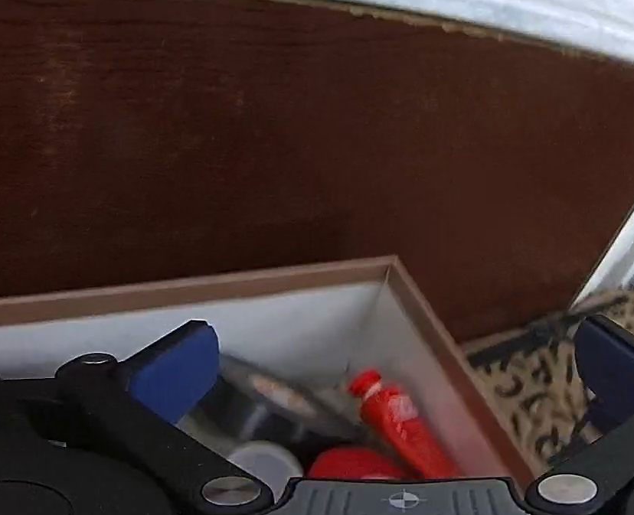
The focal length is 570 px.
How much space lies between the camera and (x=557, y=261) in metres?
0.404

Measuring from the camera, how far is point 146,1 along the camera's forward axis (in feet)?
0.524

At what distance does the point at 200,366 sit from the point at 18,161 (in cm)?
10.3

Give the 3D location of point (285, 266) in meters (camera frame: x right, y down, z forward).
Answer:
(-0.015, 0.005, 0.274)

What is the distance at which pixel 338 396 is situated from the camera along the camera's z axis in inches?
11.38

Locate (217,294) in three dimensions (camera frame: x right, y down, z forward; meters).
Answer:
(-0.043, 0.016, 0.243)

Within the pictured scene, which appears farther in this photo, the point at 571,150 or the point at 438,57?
the point at 571,150

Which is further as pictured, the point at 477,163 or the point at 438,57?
the point at 477,163

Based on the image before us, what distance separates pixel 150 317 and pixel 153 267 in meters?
0.021

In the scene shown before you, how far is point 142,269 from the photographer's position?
236mm

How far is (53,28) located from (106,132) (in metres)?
0.043

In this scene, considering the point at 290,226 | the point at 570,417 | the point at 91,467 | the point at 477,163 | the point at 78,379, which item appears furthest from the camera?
the point at 570,417

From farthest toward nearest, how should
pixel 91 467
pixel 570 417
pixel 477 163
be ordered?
pixel 570 417
pixel 477 163
pixel 91 467

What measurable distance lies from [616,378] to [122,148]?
0.170 metres

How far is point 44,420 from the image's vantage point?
0.089m

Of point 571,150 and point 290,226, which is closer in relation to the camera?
point 290,226

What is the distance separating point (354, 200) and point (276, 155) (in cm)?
5.2

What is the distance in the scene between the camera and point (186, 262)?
0.801ft

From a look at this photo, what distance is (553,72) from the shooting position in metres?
0.261

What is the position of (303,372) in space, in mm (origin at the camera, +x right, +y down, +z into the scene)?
(-8, 60, 295)

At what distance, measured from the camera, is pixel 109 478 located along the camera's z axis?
6.6 cm

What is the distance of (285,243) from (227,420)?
0.084m

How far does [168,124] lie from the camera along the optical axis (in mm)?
195
